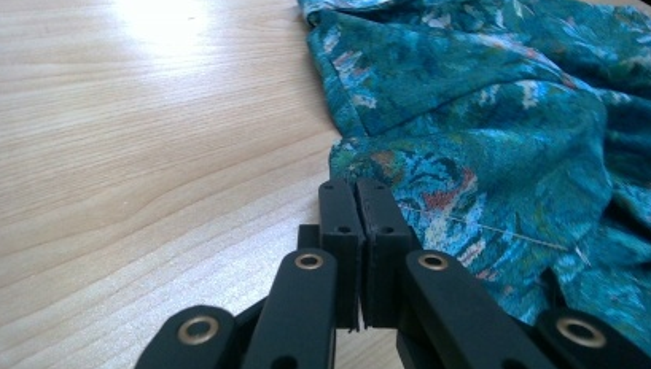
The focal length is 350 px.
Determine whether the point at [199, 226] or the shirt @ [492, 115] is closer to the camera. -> the point at [199, 226]
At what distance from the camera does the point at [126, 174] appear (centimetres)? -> ~15.3 cm
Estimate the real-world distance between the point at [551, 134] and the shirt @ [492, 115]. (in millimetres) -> ~29 mm
